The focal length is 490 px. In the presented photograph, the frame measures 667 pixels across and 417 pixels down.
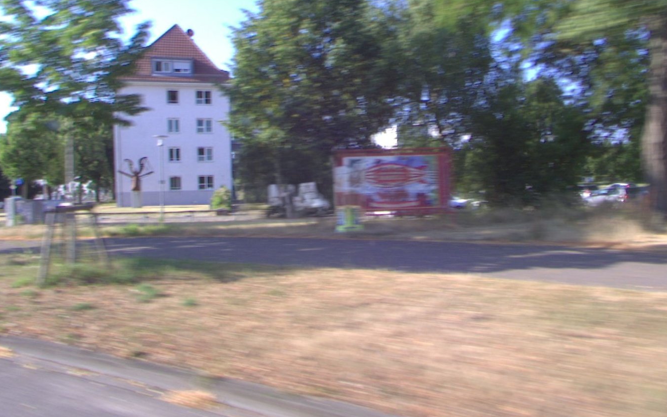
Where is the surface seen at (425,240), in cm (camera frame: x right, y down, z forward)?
(231, 77, 1217)

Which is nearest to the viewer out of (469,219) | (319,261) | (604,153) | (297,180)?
(319,261)

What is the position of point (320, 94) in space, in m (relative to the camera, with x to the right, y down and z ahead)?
(-0.37, -3.26, 14.44)

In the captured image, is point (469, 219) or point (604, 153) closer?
point (469, 219)

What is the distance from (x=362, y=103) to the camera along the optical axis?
15308 millimetres

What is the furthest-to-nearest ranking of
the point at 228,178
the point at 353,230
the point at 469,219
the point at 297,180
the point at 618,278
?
the point at 228,178 → the point at 297,180 → the point at 469,219 → the point at 353,230 → the point at 618,278

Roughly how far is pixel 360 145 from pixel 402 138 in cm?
356

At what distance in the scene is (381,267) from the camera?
8.87 m

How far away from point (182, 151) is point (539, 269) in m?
44.8

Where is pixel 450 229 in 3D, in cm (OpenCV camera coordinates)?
(337, 57, 1387)

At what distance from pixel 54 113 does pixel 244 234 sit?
767 cm

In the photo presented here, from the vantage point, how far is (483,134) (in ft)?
64.4

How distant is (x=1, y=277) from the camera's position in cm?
881

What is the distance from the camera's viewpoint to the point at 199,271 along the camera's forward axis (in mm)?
9039

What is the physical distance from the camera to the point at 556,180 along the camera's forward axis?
20.6 m

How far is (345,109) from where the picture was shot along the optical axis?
1593cm

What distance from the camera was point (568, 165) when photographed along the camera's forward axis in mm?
22428

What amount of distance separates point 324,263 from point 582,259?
15.5 ft

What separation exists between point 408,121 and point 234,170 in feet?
110

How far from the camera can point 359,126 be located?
1522 centimetres

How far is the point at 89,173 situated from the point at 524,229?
7755 cm

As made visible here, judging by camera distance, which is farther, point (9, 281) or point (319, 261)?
point (319, 261)

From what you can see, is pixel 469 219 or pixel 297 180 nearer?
pixel 469 219
